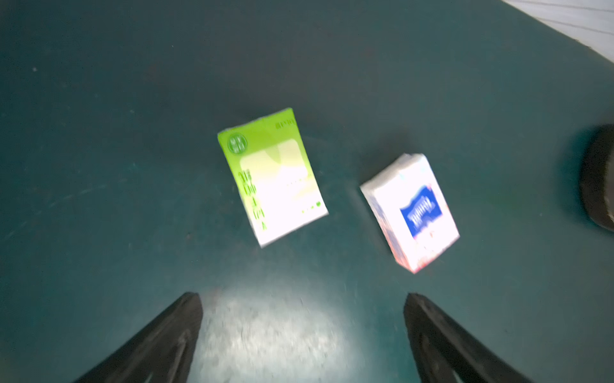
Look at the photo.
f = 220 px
**Poking the green packet at 272,176 so it drifts away from the white packet at 410,213: left or right side, as the camera sees it?**
right

**Sharing only one half of the picture, right or left, which half would mostly show the white packet at 410,213?**
right

